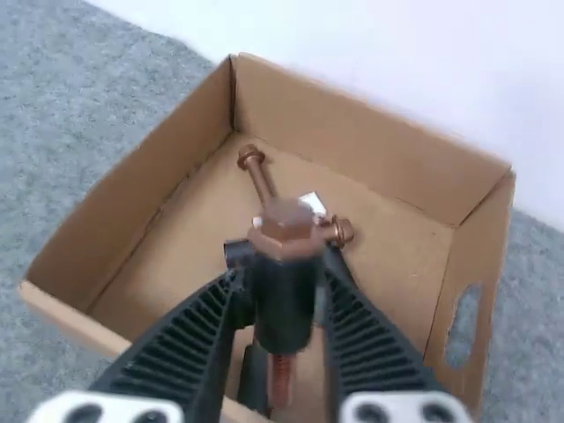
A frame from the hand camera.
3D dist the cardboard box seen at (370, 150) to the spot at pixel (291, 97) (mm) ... 63
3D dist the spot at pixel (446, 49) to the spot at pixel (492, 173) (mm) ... 85
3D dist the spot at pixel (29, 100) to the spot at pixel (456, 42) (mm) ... 302
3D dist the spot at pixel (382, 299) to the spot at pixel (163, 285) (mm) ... 133
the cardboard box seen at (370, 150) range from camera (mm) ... 267
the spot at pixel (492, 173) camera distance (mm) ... 241
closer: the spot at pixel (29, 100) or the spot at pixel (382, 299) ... spot at pixel (382, 299)
